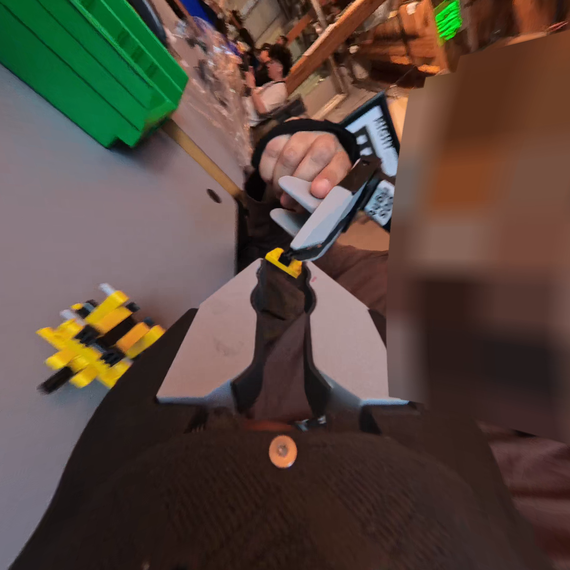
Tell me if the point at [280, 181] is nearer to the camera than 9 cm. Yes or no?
no
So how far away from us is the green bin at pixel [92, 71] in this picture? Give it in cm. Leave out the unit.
24
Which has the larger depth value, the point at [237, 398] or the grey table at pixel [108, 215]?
grey table at pixel [108, 215]
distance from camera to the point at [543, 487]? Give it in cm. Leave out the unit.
23
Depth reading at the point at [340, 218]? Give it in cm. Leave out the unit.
18
